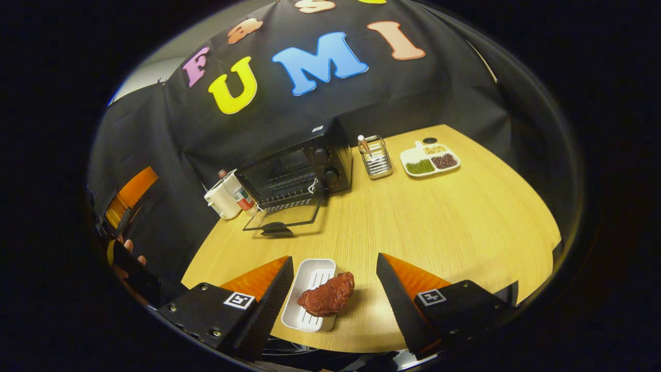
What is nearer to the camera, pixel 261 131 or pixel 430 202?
pixel 430 202

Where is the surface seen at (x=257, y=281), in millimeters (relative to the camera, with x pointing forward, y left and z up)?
(92, 53, -74)

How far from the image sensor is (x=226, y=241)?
496 millimetres

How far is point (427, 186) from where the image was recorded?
0.341m

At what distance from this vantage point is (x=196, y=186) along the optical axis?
0.835m

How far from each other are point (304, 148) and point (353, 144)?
37.3cm

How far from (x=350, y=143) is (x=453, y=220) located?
56.4cm

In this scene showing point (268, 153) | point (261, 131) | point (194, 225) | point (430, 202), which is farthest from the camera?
point (194, 225)

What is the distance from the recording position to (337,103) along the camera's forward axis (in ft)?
1.945

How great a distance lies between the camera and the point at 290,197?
17.95 inches

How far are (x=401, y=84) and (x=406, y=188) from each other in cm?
49.9

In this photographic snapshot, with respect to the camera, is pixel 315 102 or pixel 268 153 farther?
pixel 315 102

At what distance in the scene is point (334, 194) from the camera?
0.475 metres

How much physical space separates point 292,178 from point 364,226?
34.5 cm

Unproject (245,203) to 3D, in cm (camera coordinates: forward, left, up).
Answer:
(55.0, 31.8, -5.9)

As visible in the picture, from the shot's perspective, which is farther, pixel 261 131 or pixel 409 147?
pixel 261 131

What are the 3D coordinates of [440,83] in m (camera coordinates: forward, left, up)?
(0.436, -0.458, 0.507)

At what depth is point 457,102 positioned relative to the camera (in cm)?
46.3

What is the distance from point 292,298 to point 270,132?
0.744 m

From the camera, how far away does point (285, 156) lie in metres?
0.403

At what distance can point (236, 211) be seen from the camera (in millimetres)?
630

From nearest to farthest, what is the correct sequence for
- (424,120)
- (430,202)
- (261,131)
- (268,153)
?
(430,202) → (268,153) → (424,120) → (261,131)

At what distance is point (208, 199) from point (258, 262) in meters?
0.450
